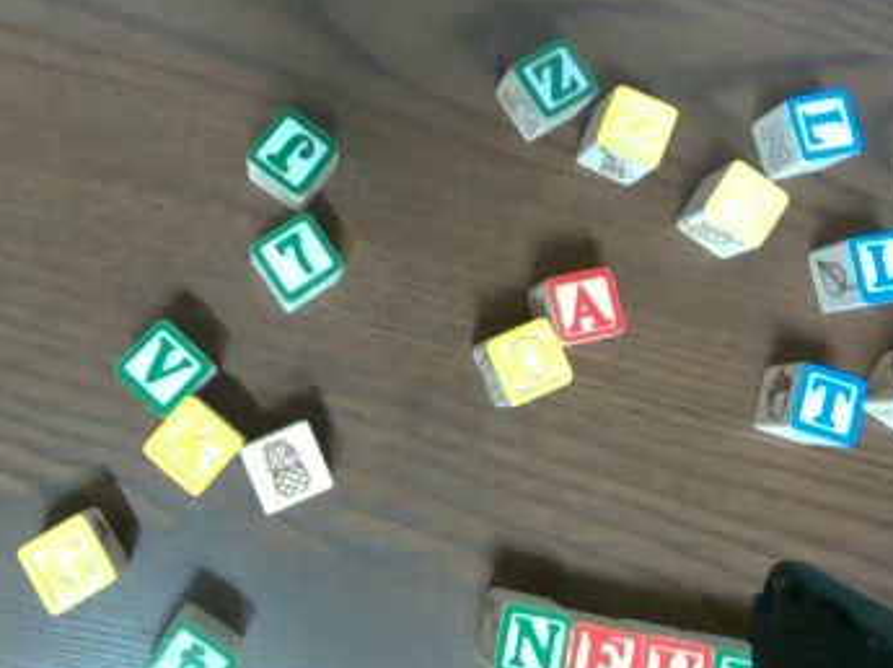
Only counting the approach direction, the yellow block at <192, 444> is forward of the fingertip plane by 21.4 centimeters.
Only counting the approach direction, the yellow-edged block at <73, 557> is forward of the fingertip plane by 18.7 centimeters.
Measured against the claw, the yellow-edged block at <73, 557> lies left.
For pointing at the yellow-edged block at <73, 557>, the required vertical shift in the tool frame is down.
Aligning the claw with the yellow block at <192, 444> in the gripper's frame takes 5.8 centimeters left and 12.6 centimeters down.
